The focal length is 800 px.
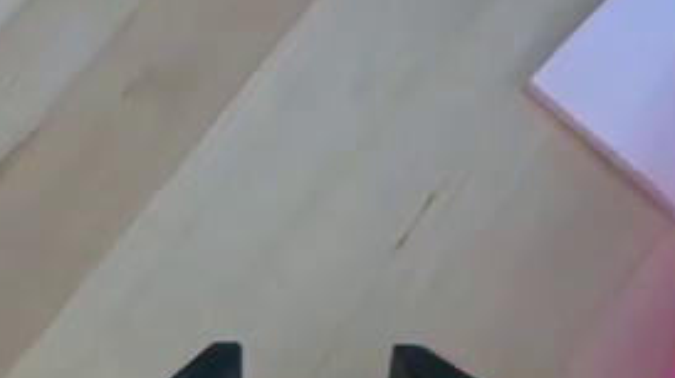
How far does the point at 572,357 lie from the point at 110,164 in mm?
165

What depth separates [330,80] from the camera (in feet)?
0.916

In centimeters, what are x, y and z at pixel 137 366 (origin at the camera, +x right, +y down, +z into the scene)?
(-6.6, 5.8, 25.3)

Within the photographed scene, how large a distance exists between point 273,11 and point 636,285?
0.152 meters

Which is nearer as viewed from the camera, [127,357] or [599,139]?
[127,357]

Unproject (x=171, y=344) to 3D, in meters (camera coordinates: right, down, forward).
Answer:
(-0.055, 0.051, 0.256)

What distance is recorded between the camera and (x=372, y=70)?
281mm

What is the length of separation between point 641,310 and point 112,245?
0.174 metres

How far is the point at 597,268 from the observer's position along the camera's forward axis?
0.270 metres

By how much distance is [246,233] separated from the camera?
10.44 inches

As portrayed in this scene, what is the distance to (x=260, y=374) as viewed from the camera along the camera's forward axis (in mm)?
255

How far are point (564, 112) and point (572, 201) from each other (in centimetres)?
3.0

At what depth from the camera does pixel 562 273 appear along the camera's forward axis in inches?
10.59

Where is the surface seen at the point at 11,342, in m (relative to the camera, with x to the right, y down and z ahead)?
(-0.108, 0.051, 0.252)

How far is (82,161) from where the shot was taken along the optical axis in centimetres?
26.7

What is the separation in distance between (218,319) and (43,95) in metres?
0.100

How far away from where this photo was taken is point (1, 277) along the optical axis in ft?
0.842

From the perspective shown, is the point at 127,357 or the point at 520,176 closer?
the point at 127,357

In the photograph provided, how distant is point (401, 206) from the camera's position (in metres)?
0.271

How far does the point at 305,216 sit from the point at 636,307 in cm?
11.1
